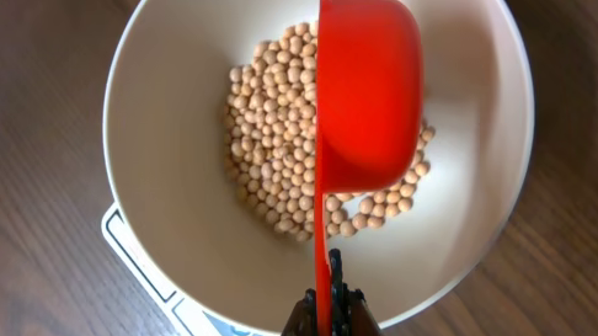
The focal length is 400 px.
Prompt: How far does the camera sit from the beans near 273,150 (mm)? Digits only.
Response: 216

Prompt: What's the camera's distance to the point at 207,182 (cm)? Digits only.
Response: 21.1

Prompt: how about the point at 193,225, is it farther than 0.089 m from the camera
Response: yes

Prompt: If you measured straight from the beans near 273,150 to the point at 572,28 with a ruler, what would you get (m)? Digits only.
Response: 0.185

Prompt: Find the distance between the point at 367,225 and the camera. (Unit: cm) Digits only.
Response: 20.5

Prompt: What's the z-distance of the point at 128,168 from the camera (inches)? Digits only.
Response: 6.9

